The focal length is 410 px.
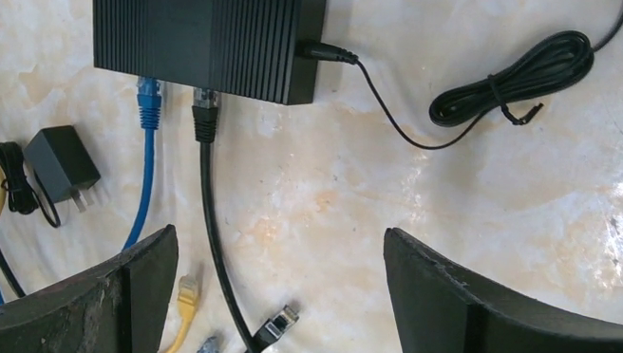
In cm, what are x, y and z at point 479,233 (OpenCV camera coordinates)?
(8.1, 2.8, 20.4)

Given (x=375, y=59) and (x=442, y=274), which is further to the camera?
(x=375, y=59)

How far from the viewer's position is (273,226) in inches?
9.96

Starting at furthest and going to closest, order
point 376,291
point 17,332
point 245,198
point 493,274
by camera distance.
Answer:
point 245,198 → point 376,291 → point 493,274 → point 17,332

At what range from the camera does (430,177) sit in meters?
0.207

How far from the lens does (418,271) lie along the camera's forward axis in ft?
0.370

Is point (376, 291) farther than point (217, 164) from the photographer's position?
No

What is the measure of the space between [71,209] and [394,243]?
303 millimetres

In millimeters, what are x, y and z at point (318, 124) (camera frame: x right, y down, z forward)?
(4, -28, 226)

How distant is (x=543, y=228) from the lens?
0.191m

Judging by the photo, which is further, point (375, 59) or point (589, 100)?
point (375, 59)

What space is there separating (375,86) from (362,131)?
2.4cm

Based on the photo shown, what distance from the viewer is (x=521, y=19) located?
0.177m

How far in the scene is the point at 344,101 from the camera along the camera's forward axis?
0.217 metres

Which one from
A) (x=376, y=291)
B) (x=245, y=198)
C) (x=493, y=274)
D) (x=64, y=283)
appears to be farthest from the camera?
(x=245, y=198)

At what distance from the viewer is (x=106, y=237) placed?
32.3 cm

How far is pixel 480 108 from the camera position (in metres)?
0.179

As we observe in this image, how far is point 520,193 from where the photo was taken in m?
0.192

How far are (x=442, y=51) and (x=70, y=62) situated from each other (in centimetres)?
26.2

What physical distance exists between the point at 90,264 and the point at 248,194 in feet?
0.601

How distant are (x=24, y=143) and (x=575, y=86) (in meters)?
0.397

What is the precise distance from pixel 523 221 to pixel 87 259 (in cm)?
32.8

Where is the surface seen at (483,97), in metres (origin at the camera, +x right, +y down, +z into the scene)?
(0.073, -0.034, 0.177)
